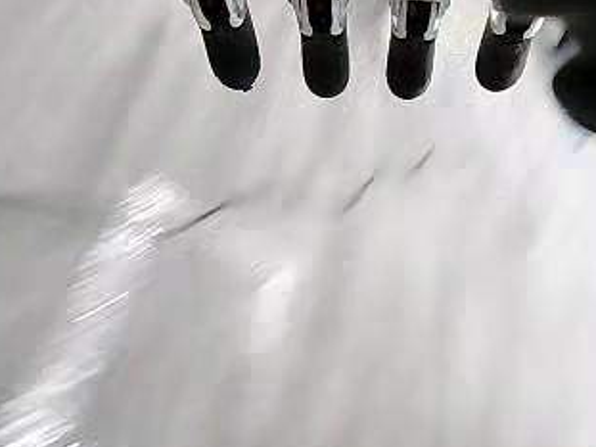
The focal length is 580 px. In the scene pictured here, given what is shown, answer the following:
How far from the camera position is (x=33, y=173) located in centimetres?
68.6

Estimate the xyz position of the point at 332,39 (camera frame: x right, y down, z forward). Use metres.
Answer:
(0.010, -0.053, 0.164)

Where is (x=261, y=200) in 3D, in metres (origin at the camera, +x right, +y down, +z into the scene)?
(-0.047, -0.033, 0.805)

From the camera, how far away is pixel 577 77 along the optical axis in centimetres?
6.7

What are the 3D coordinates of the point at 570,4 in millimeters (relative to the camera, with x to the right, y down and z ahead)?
(30, -24, 60)

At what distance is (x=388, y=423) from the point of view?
803 millimetres

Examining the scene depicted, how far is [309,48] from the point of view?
0.560 ft

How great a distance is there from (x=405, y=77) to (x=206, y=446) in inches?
23.44

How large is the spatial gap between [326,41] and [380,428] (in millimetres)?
719

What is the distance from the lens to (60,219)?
68.4cm

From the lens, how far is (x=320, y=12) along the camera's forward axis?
15.1cm

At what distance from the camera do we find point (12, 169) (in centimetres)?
67.6

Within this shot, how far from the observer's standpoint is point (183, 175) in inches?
30.10

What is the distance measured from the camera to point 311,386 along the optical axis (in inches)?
30.10

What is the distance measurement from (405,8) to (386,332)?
0.729 m

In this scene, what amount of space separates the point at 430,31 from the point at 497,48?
0.047 metres
